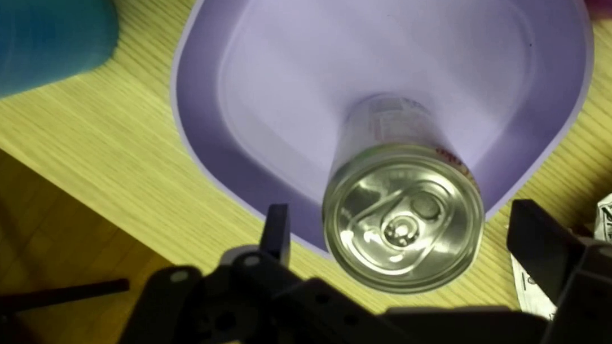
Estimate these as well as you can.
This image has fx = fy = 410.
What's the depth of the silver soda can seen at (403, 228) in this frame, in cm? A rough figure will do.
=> 13
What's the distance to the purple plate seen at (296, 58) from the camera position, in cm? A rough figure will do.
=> 23
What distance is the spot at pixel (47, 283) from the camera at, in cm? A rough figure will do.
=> 126
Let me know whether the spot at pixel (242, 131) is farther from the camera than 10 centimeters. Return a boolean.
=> true
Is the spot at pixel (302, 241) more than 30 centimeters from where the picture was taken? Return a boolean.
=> false
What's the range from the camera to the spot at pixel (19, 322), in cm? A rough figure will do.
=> 133
